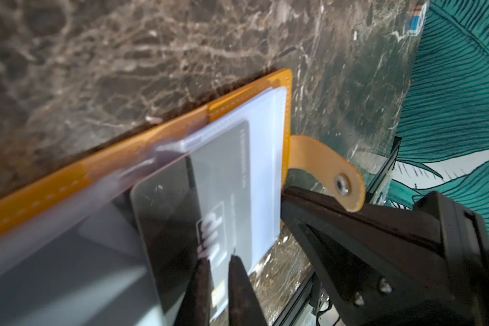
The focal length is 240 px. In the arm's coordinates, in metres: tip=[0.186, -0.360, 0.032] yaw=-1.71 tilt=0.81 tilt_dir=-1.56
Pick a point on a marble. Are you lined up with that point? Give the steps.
Marble: pixel (41, 51)
Going straight down, the gripper lands at: (183, 244)
Error right in the picture ≈ -0.036 m
Error up in the picture ≈ 0.077 m
Picture right, in the arm's axes = (cos(yaw), sin(yaw)) = (cos(-1.71), sin(-1.71)) = (-0.139, -0.990)
Picture up, in the arm's axes = (-sin(yaw), cos(yaw)) = (0.990, -0.139)
Move = error right · picture right + error up · picture up = -0.036 · (-0.139, -0.990) + 0.077 · (0.990, -0.139) = (0.081, 0.025) m
Goal = tip + move = (0.186, -0.360) + (0.081, 0.025) = (0.267, -0.335) m
Distance to move = √(0.081² + 0.025²) = 0.085 m
Lined up (within 0.02 m)? 0.085 ≥ 0.02, so no
